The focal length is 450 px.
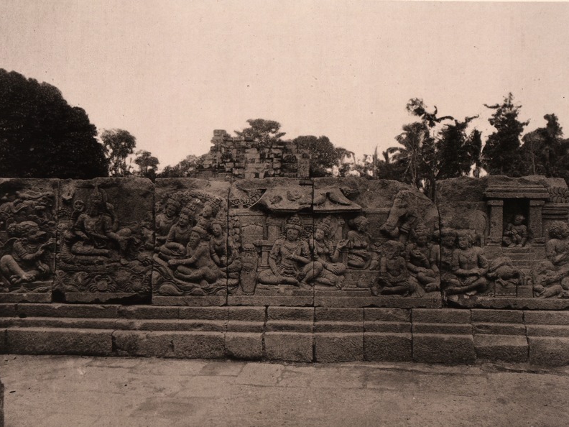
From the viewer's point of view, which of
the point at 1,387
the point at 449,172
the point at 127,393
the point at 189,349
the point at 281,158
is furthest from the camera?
the point at 449,172

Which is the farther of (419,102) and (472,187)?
(419,102)

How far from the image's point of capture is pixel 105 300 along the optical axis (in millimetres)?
6285

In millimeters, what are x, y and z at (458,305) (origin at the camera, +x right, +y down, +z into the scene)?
(2262, 1195, 5887)

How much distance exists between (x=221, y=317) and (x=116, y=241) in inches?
72.0

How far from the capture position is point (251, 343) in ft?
18.9

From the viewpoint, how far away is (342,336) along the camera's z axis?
18.8ft

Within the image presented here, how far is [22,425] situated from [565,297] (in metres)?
6.25

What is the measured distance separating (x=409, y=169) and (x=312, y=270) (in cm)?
2310

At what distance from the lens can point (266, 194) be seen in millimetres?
6242

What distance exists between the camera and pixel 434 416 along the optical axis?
4.16 m

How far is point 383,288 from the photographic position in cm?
595

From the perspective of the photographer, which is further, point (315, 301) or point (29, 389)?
point (315, 301)

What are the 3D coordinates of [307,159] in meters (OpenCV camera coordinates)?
(0.95, -2.17, 18.30)

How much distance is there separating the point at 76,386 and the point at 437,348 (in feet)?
13.8

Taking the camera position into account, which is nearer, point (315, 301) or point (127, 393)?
point (127, 393)

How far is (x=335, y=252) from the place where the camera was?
6078 mm

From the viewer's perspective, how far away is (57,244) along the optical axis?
6437 mm

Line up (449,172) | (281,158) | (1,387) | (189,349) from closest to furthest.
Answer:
1. (1,387)
2. (189,349)
3. (281,158)
4. (449,172)

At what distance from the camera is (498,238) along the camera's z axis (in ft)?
19.5

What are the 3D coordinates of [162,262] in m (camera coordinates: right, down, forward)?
(-1.68, 0.68, 6.20)

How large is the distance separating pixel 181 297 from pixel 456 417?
3666 millimetres

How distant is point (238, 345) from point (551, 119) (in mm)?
27949
